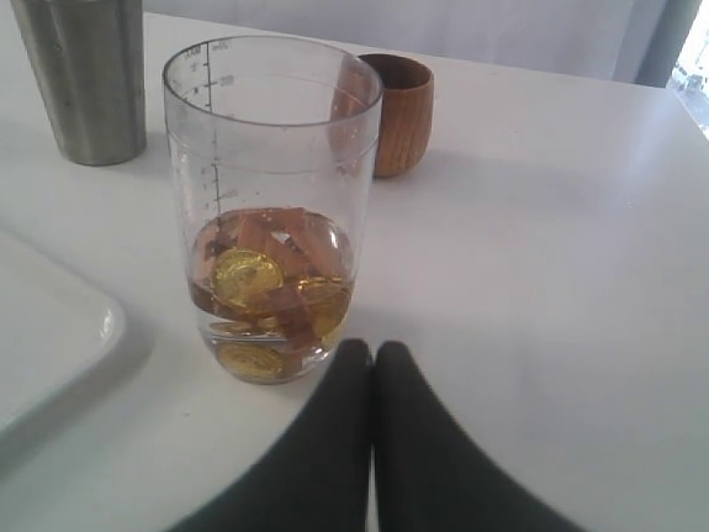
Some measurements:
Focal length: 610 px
estimated 3D distance, the wooden cup at (398,111) to the steel tumbler at (83,63): 8.3 inches
distance the spot at (546,386) to the spot at (90,41): 13.7 inches
measured depth of the steel tumbler at (83,63): 15.7 inches
depth at the spot at (90,41): 15.4 inches
the spot at (31,506) to the spot at (168,348) dist: 3.7 inches
the spot at (31,506) z distance from camera: 10.2 inches
farther object (the wooden cup at (398,111) | the spot at (168,348)): The wooden cup at (398,111)
dist the spot at (682,183) to the spot at (374,327): 13.3 inches
